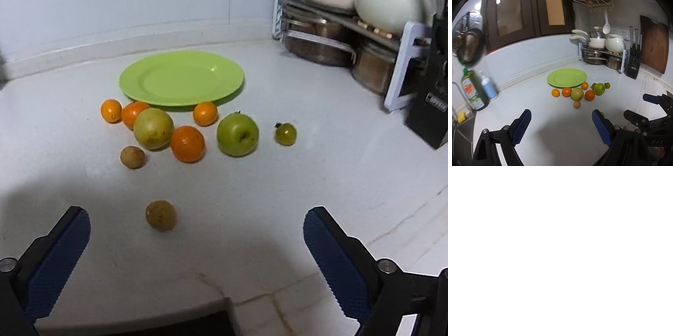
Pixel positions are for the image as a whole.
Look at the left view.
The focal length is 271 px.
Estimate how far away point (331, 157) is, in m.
0.316
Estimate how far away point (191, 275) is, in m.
0.201
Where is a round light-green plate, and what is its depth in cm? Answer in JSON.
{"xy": [182, 79], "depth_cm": 48.9}
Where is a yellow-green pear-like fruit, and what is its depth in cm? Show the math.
Position in the image: (154, 127)
Edges: (146, 149), (160, 109)
Apparent size = √((160 − 146)² + (149 − 109)²) = 42 px
Real size ≈ 5.0 cm
Depth = focal length × real size ÷ apparent size = 271 × 5.0 ÷ 42 = 32.3 cm
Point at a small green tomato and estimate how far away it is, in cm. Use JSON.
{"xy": [285, 133], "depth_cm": 32.7}
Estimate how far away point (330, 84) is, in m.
0.486
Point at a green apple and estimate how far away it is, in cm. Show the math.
Position in the image: (237, 134)
Edges: (238, 111), (238, 157)
Apparent size = 157 − 111 = 46 px
Real size ≈ 5.3 cm
Depth = focal length × real size ÷ apparent size = 271 × 5.3 ÷ 46 = 31.2 cm
